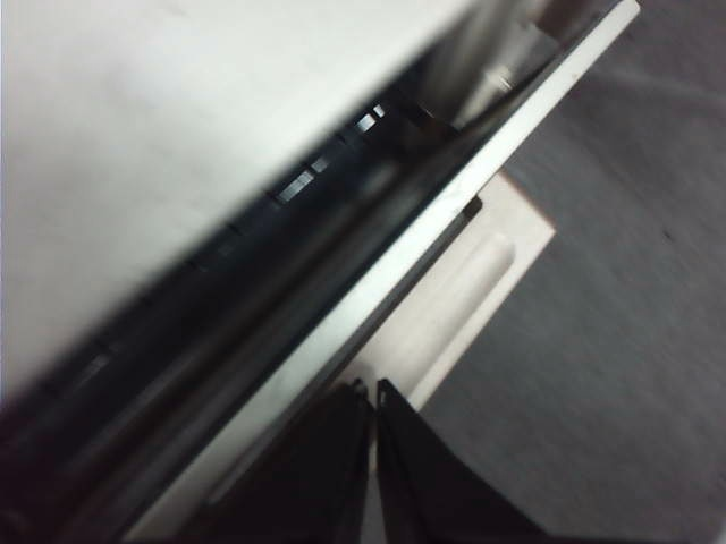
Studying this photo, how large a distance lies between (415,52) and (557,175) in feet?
0.88

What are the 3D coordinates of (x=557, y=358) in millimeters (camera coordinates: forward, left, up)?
(329, -118, -55)

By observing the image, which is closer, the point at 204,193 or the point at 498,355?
the point at 204,193

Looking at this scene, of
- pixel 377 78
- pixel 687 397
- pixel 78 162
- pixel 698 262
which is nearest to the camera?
pixel 78 162

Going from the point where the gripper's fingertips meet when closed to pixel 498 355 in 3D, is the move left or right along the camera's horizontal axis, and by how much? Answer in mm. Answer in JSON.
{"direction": "right", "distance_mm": 79}

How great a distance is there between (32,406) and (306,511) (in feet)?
0.39

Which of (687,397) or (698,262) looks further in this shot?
(698,262)

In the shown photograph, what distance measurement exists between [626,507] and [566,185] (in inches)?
8.40

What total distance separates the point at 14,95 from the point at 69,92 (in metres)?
0.01

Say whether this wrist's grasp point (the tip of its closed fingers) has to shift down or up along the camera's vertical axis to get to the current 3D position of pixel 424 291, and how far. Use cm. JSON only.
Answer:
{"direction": "up", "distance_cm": 2.5}

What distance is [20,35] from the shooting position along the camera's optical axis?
0.12m

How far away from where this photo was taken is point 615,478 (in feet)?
1.02

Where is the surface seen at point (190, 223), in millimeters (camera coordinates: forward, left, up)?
(108, 38, 10)

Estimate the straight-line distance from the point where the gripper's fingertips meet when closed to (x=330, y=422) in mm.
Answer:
27

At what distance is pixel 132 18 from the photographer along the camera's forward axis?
121 mm

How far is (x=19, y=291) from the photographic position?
0.324ft

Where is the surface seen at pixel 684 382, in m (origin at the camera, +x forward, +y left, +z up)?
(0.338, -0.204, -0.072)

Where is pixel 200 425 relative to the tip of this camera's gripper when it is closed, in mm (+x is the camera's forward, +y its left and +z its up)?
(-22, 35, 0)

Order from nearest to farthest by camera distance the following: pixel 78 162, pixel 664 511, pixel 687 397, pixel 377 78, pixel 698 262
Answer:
pixel 78 162 < pixel 377 78 < pixel 664 511 < pixel 687 397 < pixel 698 262

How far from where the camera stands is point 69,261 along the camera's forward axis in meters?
0.10

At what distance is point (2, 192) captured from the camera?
104 millimetres

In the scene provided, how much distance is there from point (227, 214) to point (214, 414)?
41 mm

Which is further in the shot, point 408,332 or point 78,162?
point 408,332

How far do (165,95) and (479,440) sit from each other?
25.9 centimetres

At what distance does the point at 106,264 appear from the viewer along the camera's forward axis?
0.337 feet

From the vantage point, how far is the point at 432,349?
13.4cm

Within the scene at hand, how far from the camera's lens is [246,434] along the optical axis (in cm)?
8.9
